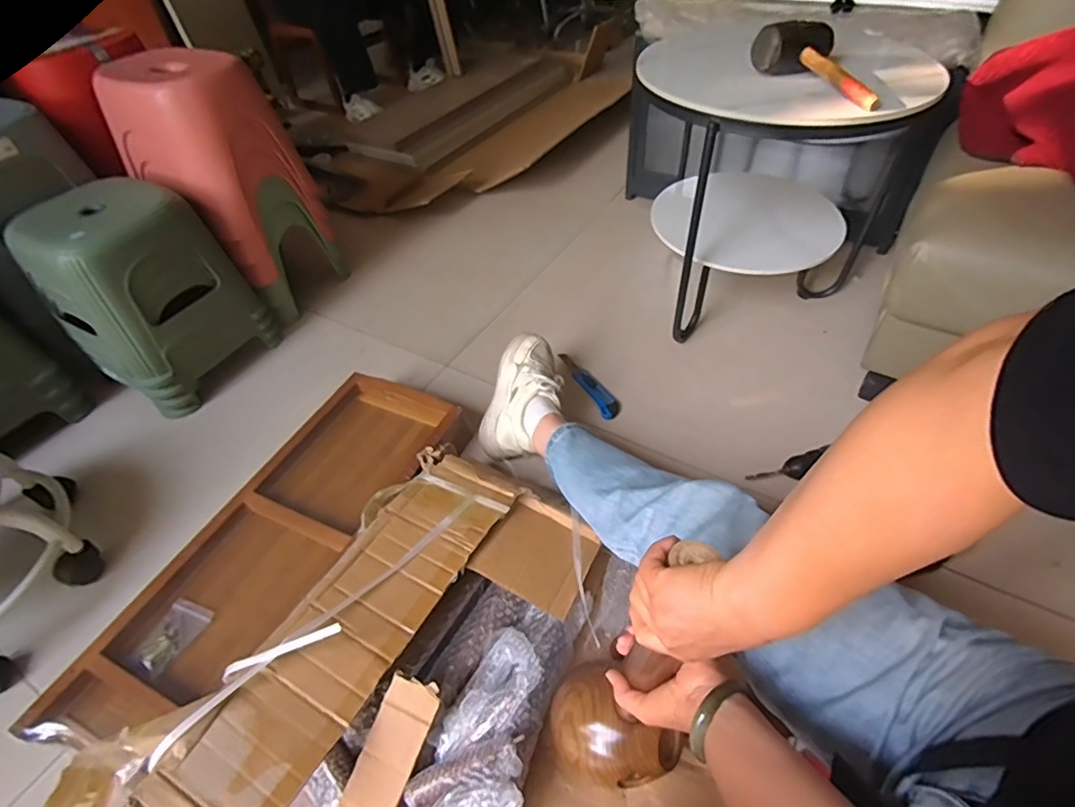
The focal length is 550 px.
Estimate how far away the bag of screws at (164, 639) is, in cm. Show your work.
Edges: (200, 605), (139, 676)
Actual span: about 12.6 cm
Apparent span = sqrt((200 - 139)^2 + (676 - 605)^2) = 94 px
Depth = focal length * actual span / apparent span = 550 * 12.6 / 94 = 73.7 cm
